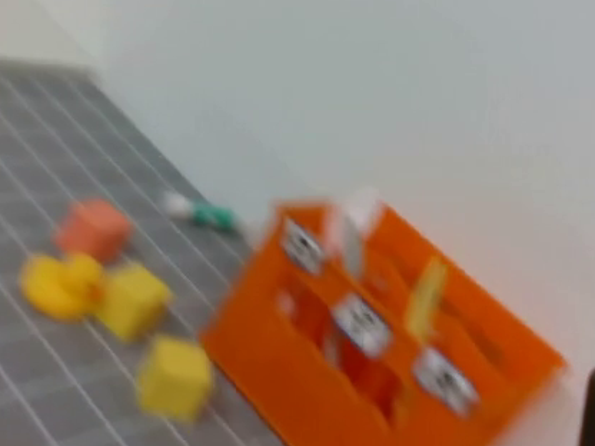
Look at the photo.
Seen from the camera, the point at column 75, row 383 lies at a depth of fifty-four centimetres.
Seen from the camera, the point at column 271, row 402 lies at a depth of sixty-one centimetres.
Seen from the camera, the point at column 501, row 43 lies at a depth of sixty-four centimetres.
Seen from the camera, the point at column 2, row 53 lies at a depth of eighty-three centimetres.
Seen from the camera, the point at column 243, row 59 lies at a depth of seventy-nine centimetres.
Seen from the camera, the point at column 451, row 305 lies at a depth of sixty-six centimetres.
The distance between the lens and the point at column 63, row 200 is sixty-eight centimetres.
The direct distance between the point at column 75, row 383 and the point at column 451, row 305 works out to twenty-eight centimetres.
